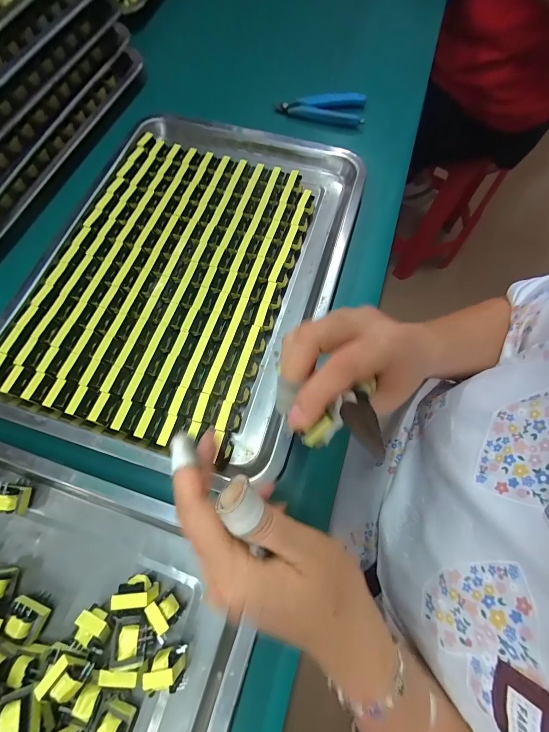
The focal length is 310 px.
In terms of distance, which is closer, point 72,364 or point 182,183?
point 72,364

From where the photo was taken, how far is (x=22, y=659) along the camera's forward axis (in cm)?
19.9

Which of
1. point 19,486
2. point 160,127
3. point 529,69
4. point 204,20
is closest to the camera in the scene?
point 19,486

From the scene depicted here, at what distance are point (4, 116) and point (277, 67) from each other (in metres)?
0.80

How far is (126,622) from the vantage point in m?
0.20

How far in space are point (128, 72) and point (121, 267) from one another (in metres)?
0.32

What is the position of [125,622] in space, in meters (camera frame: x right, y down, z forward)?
(-0.096, 0.166, 0.199)

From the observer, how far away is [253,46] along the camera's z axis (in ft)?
2.64

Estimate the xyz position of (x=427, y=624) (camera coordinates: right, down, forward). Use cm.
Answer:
(10.3, 17.5, 20.8)

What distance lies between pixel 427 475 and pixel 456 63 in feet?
2.69

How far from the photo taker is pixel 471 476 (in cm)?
22.1

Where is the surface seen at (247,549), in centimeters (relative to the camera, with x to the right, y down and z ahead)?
(-1.3, 8.8, 14.8)

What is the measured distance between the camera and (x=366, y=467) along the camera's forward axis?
32.2 cm

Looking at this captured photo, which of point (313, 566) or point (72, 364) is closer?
point (313, 566)

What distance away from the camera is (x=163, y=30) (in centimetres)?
83.9

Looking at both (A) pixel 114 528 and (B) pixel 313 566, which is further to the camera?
(A) pixel 114 528

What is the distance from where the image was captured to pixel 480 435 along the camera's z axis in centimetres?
22.8

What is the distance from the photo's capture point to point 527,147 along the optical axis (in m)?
0.76

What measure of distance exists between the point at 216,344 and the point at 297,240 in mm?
140

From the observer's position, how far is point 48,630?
0.22 m

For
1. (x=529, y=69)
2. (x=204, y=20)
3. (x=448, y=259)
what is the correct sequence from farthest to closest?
1. (x=448, y=259)
2. (x=204, y=20)
3. (x=529, y=69)

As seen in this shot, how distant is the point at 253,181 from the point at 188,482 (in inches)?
12.57

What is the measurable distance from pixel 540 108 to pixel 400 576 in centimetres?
95.0
